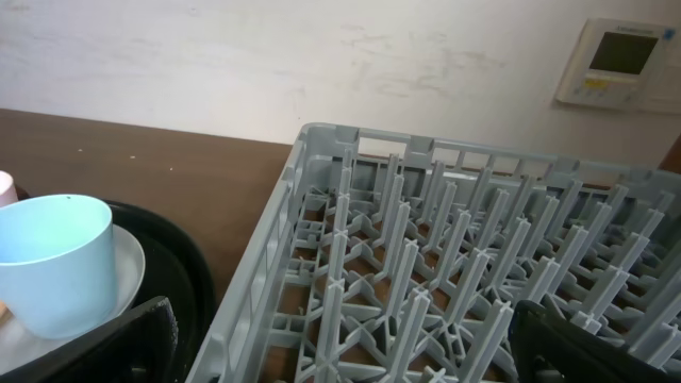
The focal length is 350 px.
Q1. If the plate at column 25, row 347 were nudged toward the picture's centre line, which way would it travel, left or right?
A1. Right

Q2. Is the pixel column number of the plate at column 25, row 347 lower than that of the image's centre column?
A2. Yes

